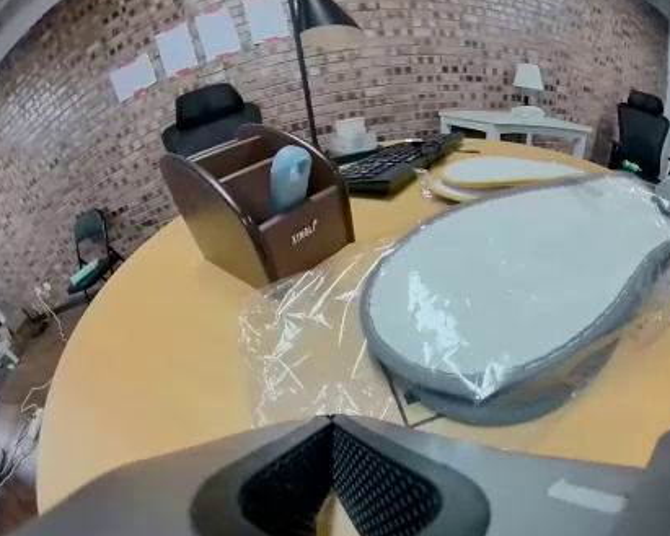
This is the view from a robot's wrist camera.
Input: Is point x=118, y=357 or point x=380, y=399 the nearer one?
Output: Point x=380, y=399
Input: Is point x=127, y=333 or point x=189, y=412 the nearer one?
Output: Point x=189, y=412
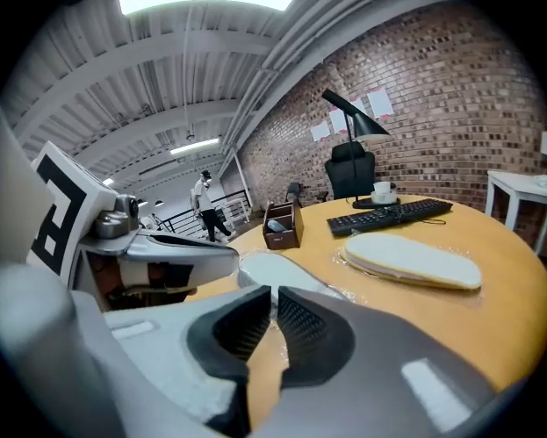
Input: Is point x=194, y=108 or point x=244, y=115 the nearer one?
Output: Point x=194, y=108
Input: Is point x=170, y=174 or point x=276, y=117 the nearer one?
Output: Point x=276, y=117
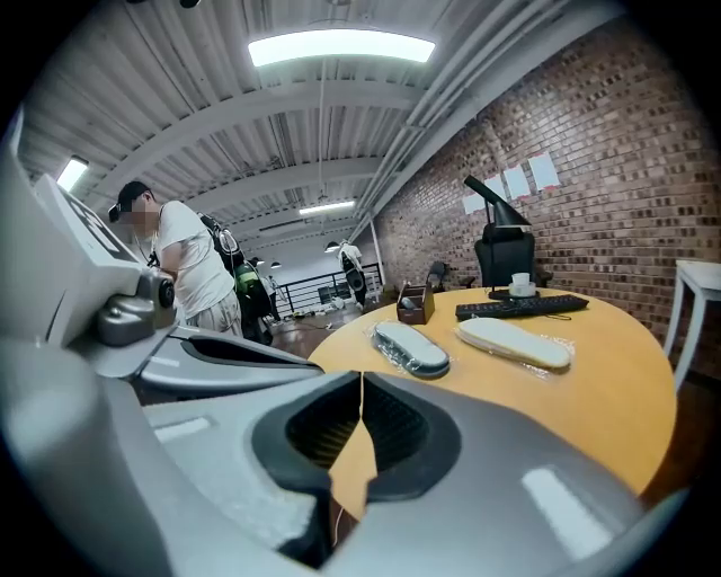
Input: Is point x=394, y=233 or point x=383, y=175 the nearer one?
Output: Point x=383, y=175
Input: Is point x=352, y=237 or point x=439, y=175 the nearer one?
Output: Point x=439, y=175
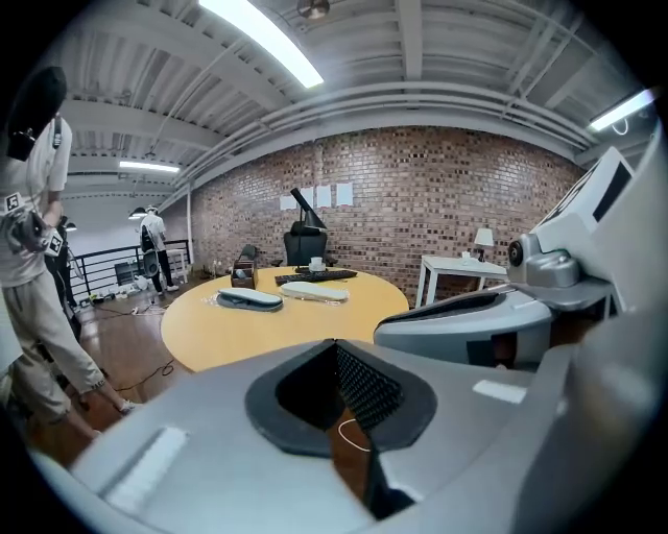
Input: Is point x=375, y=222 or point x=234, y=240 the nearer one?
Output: Point x=375, y=222
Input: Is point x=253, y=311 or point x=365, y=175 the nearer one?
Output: Point x=253, y=311
